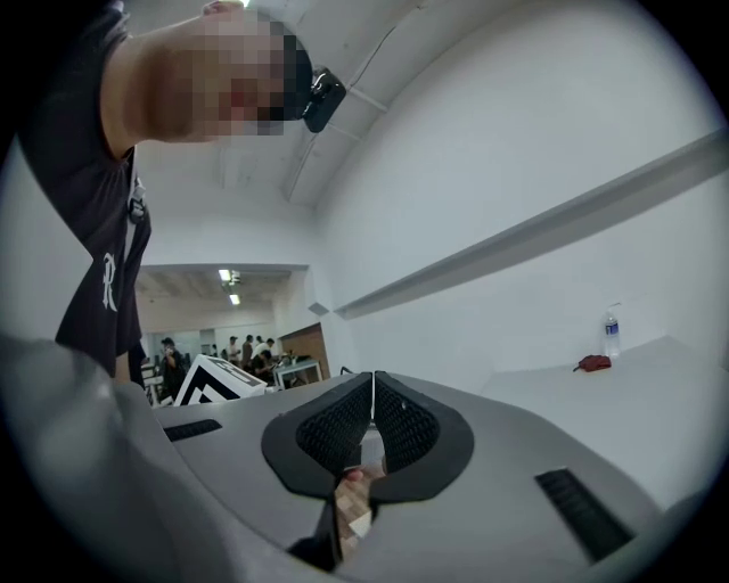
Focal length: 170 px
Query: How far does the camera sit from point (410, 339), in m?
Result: 1.180 m
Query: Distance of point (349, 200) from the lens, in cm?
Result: 150.7 cm
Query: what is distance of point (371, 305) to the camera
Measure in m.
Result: 1.514 m
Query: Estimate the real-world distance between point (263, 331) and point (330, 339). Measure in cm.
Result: 399.3 cm
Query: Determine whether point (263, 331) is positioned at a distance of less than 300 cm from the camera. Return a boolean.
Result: false
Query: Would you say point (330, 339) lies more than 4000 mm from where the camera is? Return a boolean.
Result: false
